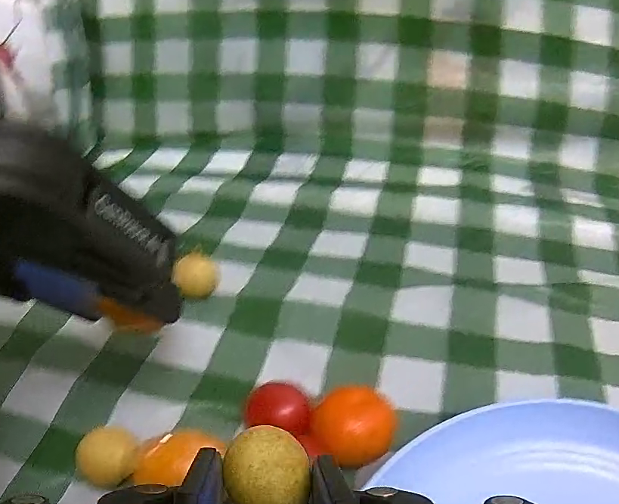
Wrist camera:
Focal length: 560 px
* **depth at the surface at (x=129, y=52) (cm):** 50.2
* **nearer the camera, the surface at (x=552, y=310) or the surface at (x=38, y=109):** surface at (x=552, y=310)
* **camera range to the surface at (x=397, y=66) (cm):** 46.8
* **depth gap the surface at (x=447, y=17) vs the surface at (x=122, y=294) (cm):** 24.8
